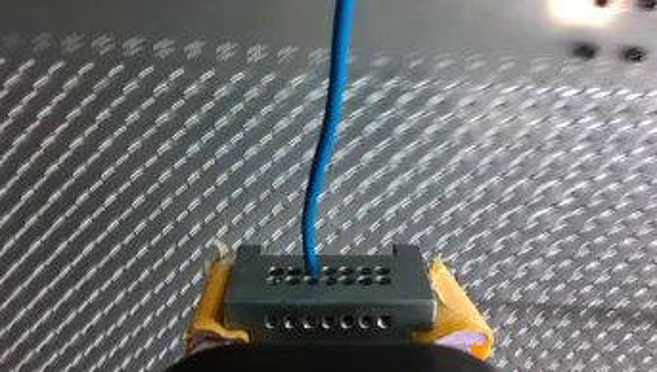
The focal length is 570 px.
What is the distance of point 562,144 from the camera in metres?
0.389

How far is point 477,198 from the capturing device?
40.5 centimetres

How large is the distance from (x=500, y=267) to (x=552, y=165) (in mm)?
83

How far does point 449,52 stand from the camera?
1.211 feet

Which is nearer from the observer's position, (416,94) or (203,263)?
(416,94)

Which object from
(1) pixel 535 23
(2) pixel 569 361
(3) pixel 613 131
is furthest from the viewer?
(2) pixel 569 361

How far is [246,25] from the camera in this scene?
1.204 ft

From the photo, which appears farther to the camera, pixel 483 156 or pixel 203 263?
pixel 203 263

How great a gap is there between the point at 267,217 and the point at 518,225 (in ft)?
0.586

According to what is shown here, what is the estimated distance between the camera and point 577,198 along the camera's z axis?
1.320ft

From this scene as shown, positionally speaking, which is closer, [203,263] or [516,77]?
[516,77]

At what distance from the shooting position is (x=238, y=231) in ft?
1.374

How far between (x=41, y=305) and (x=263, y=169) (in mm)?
212

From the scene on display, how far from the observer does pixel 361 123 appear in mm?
387

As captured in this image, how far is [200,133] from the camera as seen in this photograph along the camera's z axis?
1.289 ft

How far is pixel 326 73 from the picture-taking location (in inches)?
14.81

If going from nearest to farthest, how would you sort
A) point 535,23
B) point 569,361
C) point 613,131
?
point 535,23, point 613,131, point 569,361

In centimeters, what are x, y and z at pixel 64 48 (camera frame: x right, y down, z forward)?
(-17.2, -8.9, 37.6)

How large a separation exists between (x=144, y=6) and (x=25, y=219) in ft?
0.597

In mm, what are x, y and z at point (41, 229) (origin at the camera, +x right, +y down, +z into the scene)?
(-212, 32, 422)

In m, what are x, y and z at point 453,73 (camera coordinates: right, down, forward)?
(0.080, -0.072, 0.374)

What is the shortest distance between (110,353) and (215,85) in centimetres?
24.0

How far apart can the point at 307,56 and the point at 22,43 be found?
0.186m
